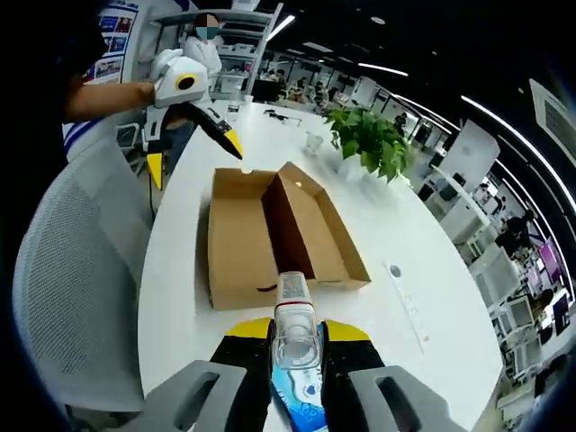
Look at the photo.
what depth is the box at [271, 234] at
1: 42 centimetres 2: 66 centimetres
1

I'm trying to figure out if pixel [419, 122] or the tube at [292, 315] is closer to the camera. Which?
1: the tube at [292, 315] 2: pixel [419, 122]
1

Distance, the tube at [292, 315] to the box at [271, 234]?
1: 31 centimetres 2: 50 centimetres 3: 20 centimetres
1

